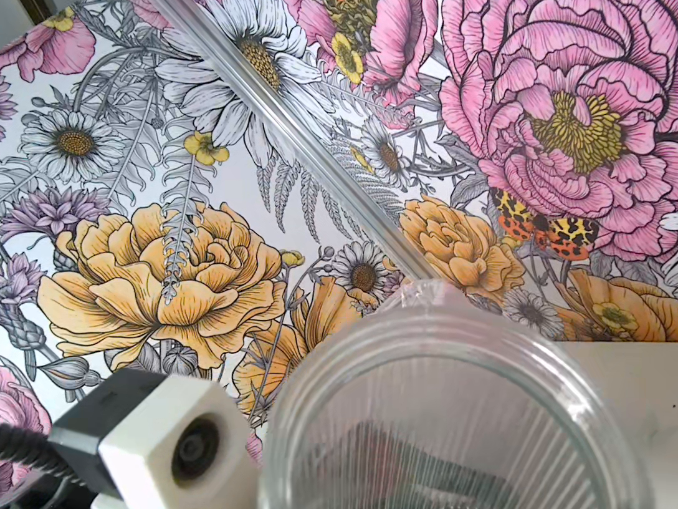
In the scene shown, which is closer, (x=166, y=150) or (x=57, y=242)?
(x=57, y=242)

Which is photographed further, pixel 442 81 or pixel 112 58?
pixel 112 58

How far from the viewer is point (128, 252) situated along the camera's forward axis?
0.755 meters

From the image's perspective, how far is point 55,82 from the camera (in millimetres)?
773

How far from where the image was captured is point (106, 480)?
0.457 ft

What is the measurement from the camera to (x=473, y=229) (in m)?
0.659

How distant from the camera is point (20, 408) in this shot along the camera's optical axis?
686mm

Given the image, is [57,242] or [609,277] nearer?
[609,277]

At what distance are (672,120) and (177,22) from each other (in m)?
0.800

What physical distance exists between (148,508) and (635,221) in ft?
1.613

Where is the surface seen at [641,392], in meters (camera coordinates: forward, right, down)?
(0.458, 0.383, 0.162)

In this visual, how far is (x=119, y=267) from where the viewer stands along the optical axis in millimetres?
748

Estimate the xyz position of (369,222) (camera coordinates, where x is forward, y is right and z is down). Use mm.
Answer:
(863, 69, -56)

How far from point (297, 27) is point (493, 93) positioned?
32.7cm

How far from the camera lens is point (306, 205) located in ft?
2.779

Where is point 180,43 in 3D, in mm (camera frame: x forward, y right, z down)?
(830, -264, -338)

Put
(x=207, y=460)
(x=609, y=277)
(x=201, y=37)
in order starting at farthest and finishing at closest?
(x=201, y=37) > (x=609, y=277) > (x=207, y=460)

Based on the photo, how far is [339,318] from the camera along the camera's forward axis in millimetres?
823

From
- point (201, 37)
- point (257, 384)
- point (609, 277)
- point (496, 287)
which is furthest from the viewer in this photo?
point (201, 37)

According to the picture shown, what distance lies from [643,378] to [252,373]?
62.0 centimetres

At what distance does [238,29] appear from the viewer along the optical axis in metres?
0.780

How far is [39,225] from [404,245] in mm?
590

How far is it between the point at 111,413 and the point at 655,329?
611 millimetres
